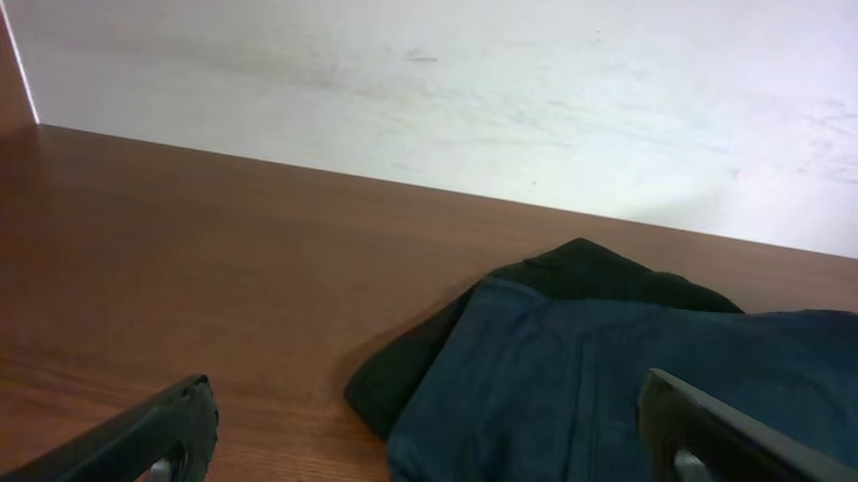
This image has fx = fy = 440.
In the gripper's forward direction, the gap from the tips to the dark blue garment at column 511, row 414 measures one hundred thirty-four millimetres.
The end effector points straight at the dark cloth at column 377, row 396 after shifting thirty-six millimetres to the left and one hundred forty-nine millimetres down.
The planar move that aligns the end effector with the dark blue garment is fifty-two millimetres to the right and one hundred fifty-three millimetres down.
